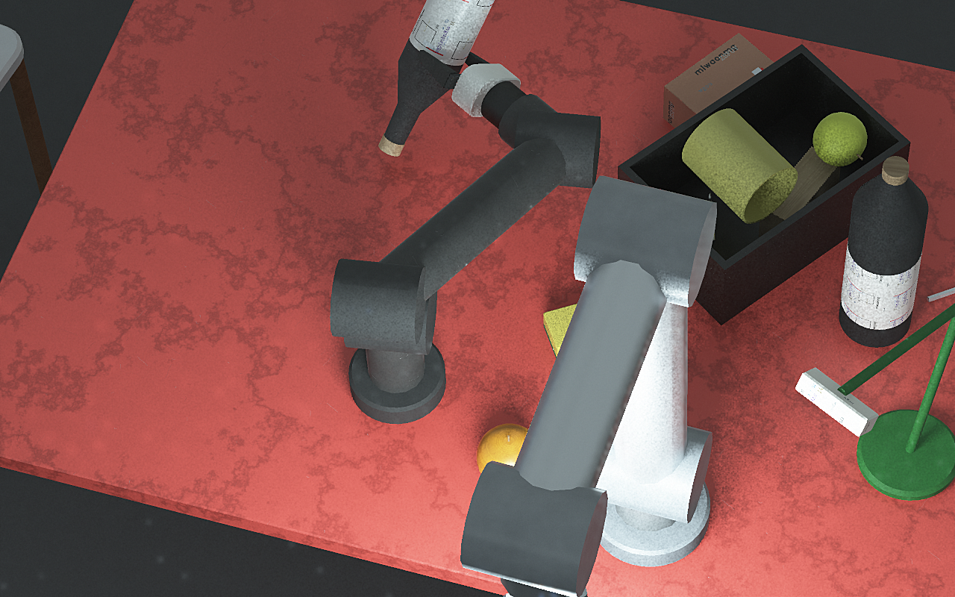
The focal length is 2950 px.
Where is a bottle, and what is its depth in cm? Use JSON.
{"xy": [883, 257], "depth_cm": 343.3}
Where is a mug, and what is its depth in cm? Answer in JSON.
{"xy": [739, 166], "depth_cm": 355.0}
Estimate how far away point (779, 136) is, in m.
3.77
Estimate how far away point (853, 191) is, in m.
3.60
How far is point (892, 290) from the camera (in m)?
3.49
